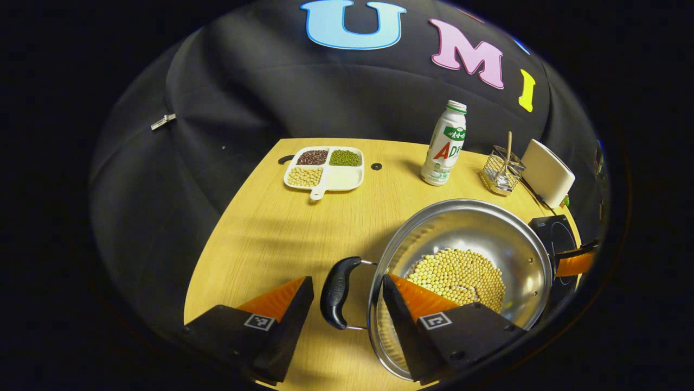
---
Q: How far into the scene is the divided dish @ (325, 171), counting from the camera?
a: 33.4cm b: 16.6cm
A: a
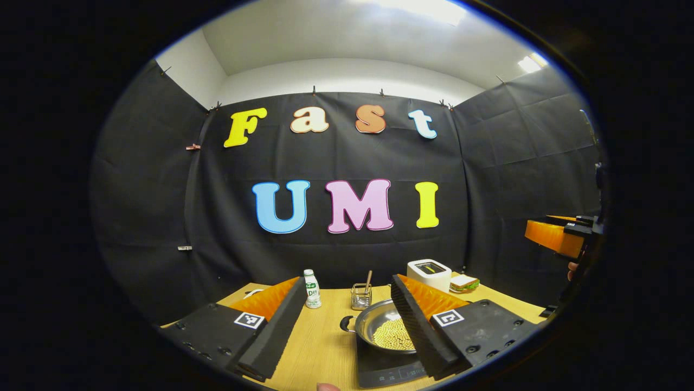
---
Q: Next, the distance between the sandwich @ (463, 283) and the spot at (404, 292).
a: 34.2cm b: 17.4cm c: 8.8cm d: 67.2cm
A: d
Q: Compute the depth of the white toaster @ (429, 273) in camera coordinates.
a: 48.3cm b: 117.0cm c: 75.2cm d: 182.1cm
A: a
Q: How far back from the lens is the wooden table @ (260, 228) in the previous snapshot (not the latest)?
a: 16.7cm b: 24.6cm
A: b
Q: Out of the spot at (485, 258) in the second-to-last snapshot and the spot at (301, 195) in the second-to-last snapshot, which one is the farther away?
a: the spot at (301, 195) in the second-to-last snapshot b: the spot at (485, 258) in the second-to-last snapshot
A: a
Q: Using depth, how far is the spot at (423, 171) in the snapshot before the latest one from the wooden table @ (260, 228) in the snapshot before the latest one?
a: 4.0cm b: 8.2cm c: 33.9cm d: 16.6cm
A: c
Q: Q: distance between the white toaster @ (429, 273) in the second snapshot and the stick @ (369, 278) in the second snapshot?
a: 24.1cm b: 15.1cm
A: a
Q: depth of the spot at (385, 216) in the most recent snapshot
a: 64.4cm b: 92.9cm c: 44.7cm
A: b
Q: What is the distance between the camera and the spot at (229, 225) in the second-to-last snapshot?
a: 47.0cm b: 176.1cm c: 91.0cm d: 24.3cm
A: d
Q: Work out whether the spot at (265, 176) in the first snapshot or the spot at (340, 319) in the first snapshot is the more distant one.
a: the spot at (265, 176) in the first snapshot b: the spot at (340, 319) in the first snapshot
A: a
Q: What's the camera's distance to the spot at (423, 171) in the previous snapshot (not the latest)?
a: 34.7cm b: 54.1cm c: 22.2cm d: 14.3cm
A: a
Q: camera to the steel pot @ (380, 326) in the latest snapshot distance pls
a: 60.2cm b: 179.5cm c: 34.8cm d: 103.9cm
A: c
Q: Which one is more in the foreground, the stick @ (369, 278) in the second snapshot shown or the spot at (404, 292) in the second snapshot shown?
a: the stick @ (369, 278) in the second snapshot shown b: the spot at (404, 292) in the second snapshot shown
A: b
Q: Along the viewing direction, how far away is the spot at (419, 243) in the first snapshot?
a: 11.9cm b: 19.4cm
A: b
